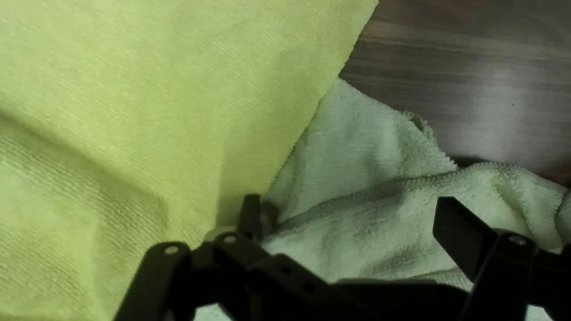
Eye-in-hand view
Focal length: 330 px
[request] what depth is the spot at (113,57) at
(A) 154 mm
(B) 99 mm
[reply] A
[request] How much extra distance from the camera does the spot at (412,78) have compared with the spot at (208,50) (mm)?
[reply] 25 mm
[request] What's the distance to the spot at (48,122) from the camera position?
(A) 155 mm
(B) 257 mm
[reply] A
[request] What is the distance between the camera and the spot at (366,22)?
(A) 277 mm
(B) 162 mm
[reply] B
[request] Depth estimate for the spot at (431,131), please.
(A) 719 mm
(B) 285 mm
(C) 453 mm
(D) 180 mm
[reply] D
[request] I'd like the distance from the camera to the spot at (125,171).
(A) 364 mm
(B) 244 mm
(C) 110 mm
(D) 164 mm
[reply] D
